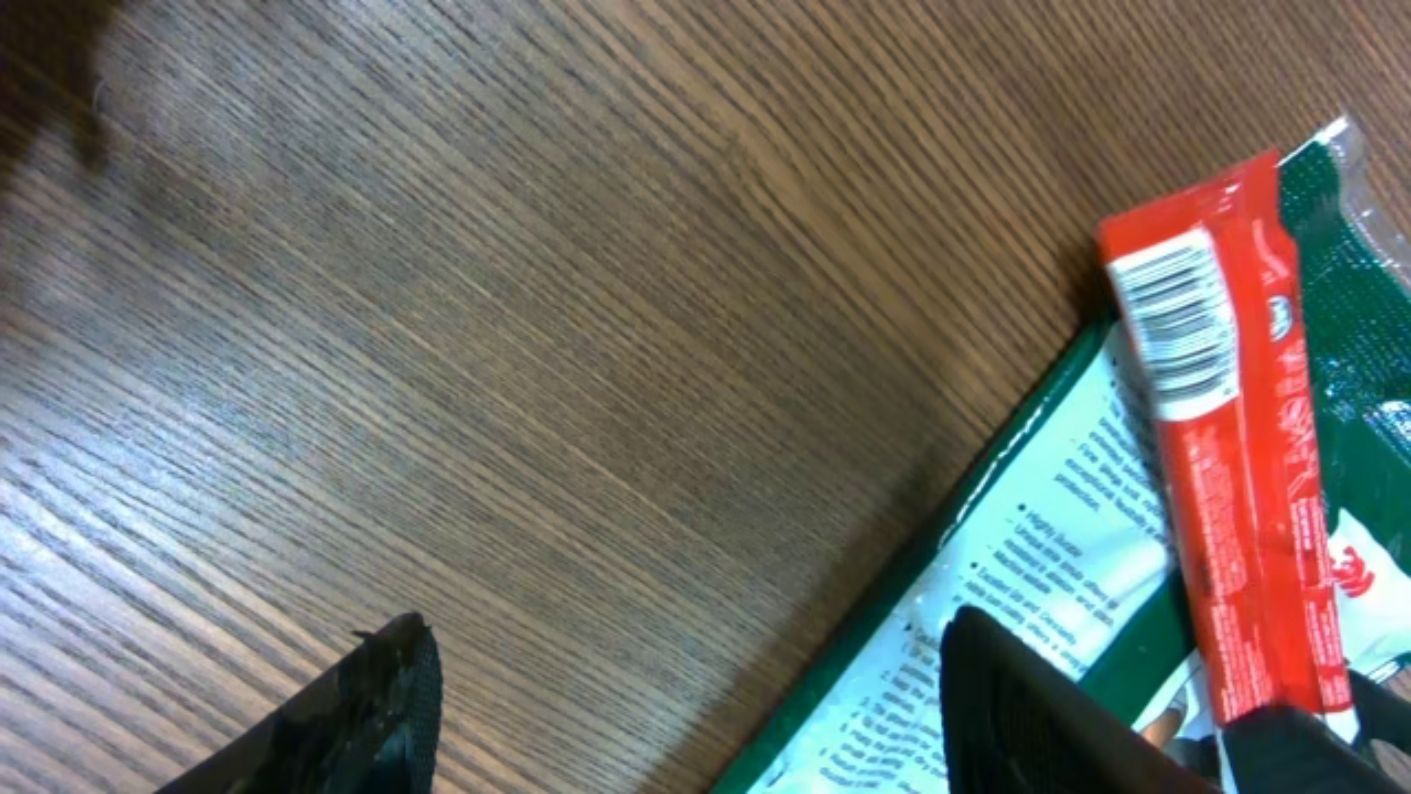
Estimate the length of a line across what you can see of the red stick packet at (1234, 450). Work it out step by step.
True span ≈ 2.7 cm
Opposite edges: (1166, 465), (1312, 434)
Span in the image = √((1312 - 1166)² + (465 - 434)²) = 149 px
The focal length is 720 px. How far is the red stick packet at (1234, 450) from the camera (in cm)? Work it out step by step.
Distance from the camera = focal length × true span / span in the image = 720 × 2.7 / 149 = 13.0 cm
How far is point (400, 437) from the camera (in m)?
0.137
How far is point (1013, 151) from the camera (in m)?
0.140
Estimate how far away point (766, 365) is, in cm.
14.4
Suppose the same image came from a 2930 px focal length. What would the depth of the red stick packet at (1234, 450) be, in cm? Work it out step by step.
Distance from the camera = focal length × true span / span in the image = 2930 × 2.7 / 149 = 53.1 cm
